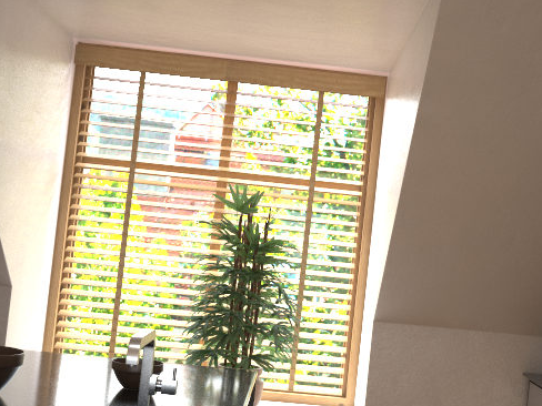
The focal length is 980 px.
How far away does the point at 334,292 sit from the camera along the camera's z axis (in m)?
4.69

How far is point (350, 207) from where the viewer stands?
4696 mm

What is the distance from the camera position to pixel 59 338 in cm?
469

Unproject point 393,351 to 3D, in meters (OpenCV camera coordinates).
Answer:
(0.50, 0.61, 4.00)

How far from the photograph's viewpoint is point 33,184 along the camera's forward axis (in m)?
4.21

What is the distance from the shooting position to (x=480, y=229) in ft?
11.5

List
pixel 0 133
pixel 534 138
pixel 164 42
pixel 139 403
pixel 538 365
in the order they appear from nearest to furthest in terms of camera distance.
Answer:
pixel 139 403 → pixel 534 138 → pixel 0 133 → pixel 538 365 → pixel 164 42

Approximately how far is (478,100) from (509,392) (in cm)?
147

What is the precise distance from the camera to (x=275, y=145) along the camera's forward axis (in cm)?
472

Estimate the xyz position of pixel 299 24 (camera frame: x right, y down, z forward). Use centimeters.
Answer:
(11, -68, 374)

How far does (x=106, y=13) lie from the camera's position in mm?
3972

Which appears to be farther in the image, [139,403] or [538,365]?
[538,365]

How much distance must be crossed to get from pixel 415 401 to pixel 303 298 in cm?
90

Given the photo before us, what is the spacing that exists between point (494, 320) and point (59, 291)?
2.02 meters

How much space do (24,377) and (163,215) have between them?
1806mm

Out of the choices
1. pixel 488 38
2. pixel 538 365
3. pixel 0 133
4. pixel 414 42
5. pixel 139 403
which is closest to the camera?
pixel 139 403

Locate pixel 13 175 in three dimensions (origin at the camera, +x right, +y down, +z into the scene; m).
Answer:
(-0.98, -0.11, 3.91)

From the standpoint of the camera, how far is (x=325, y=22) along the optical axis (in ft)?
12.0

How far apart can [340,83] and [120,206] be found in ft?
3.89

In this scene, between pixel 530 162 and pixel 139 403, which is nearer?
pixel 139 403

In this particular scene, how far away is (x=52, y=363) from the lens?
3.18 meters

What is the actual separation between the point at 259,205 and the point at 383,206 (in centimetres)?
73

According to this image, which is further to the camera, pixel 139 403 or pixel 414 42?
pixel 414 42
